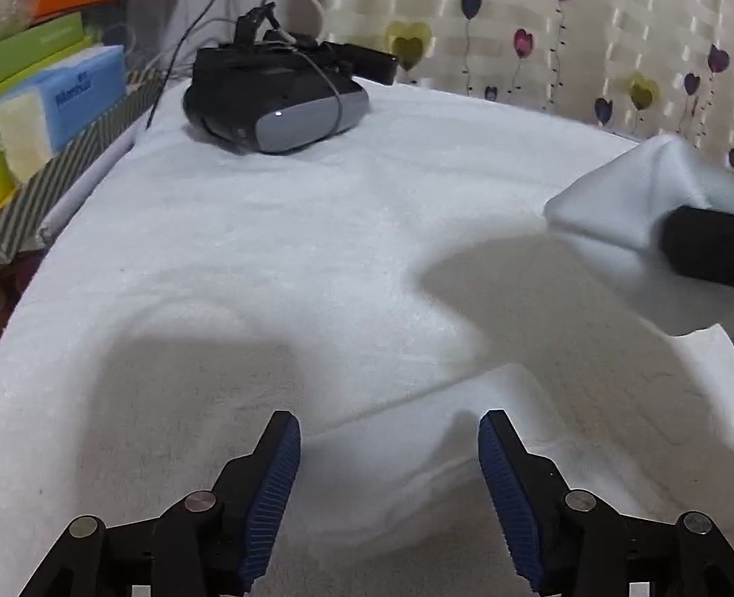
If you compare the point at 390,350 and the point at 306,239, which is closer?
the point at 390,350

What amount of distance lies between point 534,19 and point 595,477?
670 millimetres

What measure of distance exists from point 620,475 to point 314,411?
127 mm

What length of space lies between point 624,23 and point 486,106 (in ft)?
1.210

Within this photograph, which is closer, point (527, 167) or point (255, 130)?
point (255, 130)

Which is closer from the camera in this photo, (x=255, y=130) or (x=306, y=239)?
(x=306, y=239)

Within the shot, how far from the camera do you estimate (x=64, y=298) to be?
171mm

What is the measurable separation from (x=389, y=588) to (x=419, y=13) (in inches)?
24.07

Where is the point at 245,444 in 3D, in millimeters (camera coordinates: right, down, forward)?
(-43, 51, 135)

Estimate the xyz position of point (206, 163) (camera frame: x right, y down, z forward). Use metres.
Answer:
(-0.115, -0.097, 0.272)

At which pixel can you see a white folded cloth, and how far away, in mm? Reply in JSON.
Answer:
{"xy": [415, 462], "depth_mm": 137}

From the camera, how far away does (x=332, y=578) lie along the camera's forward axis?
0.106m

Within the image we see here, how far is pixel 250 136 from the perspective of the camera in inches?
10.35

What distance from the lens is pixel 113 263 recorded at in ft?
0.629

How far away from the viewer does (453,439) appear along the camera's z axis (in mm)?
145

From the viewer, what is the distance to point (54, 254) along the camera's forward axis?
0.193 meters

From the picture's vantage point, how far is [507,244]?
0.236 metres

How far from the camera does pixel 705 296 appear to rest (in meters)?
0.086
